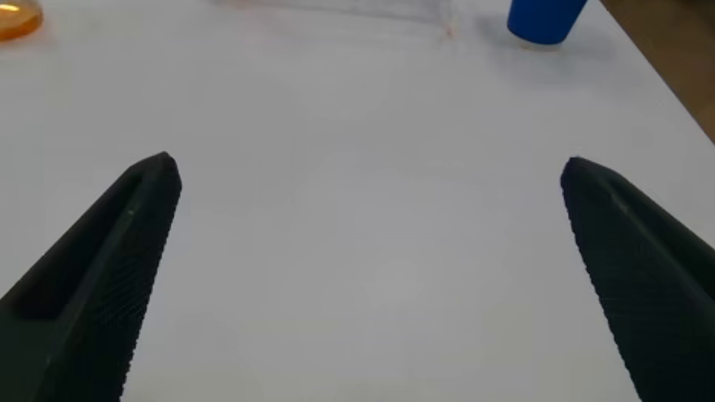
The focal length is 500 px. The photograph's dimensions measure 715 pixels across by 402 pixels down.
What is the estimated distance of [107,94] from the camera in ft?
1.196

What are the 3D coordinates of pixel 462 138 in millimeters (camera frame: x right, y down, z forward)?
(78, -47, 375)

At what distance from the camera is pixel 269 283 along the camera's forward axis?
265mm

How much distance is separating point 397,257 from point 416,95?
171mm

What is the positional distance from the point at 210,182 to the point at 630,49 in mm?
445

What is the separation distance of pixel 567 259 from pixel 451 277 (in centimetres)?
7.6

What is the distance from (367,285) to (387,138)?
13.1 centimetres

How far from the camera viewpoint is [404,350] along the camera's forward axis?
248mm

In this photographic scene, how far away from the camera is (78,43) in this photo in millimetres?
408

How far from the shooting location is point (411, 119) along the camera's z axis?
0.385 m

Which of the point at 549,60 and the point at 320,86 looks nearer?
the point at 320,86

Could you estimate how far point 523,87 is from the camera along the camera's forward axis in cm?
43.7

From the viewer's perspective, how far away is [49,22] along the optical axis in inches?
16.87

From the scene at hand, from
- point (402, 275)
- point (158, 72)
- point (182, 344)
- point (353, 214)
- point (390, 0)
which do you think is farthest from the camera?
point (390, 0)

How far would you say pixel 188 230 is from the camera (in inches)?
11.15

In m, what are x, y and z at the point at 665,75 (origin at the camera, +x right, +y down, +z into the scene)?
(1.250, -0.511, 2.055)

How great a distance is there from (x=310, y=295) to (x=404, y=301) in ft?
0.163

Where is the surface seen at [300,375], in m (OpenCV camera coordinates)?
(-0.027, 0.081, 0.232)

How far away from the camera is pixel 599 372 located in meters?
0.253

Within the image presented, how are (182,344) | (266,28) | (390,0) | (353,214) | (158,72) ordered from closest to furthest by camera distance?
(182,344) → (353,214) → (158,72) → (266,28) → (390,0)

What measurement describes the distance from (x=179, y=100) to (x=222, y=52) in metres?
0.078

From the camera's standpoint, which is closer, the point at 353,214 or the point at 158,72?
the point at 353,214
